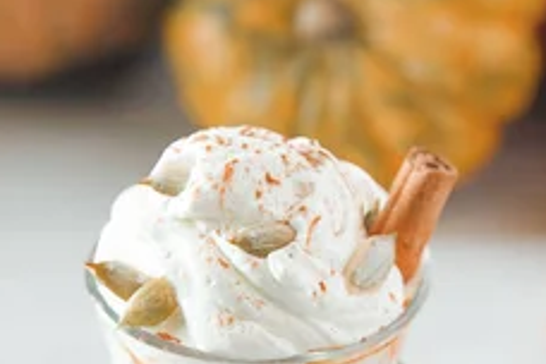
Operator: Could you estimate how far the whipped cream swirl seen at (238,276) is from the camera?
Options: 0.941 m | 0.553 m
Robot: 0.553 m
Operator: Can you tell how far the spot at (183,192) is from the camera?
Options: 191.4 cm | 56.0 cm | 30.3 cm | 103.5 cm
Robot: 56.0 cm
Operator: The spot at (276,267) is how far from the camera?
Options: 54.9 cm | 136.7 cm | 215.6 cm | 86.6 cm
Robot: 54.9 cm
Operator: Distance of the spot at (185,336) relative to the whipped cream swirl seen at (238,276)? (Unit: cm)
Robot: 1.8 cm
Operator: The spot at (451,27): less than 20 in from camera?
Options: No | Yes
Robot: No
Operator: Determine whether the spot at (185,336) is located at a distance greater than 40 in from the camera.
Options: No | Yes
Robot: No
